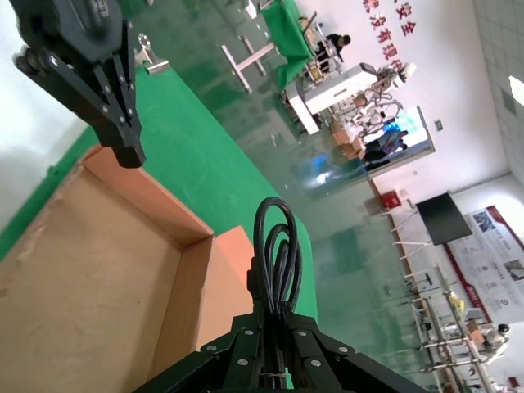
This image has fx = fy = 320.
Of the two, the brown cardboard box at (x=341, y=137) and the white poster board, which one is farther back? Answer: the brown cardboard box
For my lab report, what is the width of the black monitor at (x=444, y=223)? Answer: 58.8 centimeters
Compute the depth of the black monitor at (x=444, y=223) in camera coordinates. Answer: 546.7 centimeters
